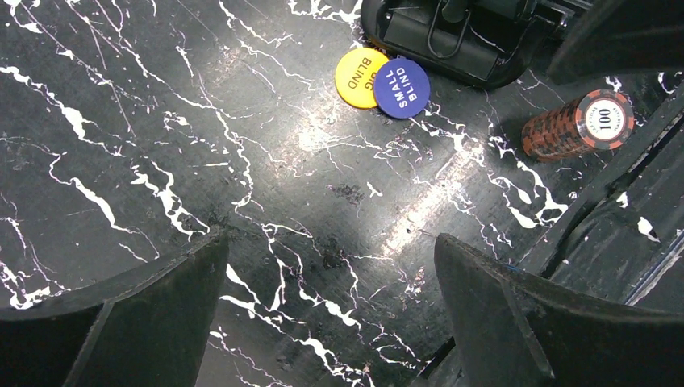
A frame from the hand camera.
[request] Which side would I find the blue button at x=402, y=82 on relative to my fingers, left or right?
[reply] right
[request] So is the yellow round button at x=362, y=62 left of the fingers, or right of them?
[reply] right
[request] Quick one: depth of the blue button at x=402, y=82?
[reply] 28 cm
